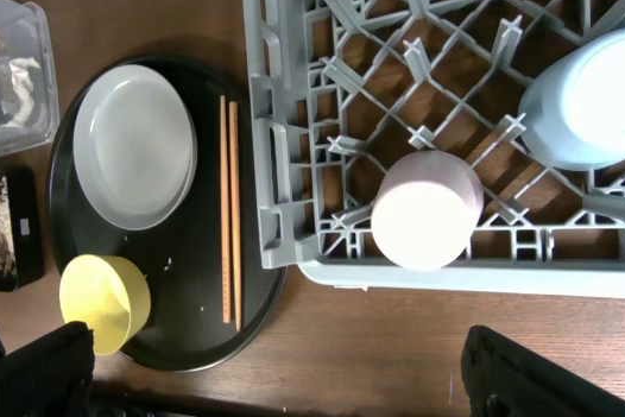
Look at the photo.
Please report the distance between the fingertips and the light-blue cup located at (600, 96). Tell me briefly.
The light-blue cup located at (600, 96) sits 20.3 cm from the gripper's fingertips.
